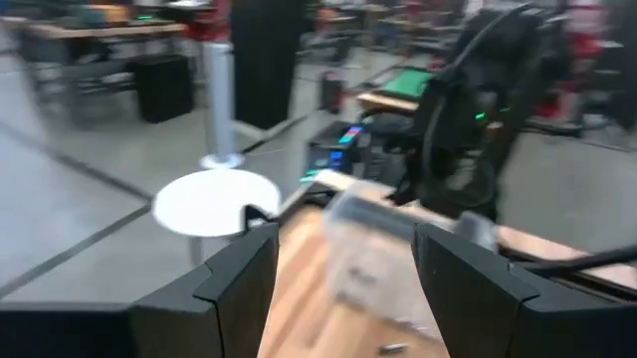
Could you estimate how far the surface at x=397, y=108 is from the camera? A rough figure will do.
From the lens, the surface at x=397, y=108 is about 1.7 m away.
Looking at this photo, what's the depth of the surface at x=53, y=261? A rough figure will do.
The scene depth at the surface at x=53, y=261 is 1.7 m.
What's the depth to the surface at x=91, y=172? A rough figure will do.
The surface at x=91, y=172 is at a depth of 2.5 m.
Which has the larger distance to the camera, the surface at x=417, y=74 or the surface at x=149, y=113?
Measured from the camera, the farther of the surface at x=417, y=74 and the surface at x=149, y=113 is the surface at x=149, y=113.
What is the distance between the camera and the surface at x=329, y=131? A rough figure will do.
The surface at x=329, y=131 appears at a camera distance of 2.1 m.
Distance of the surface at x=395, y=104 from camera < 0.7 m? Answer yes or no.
No
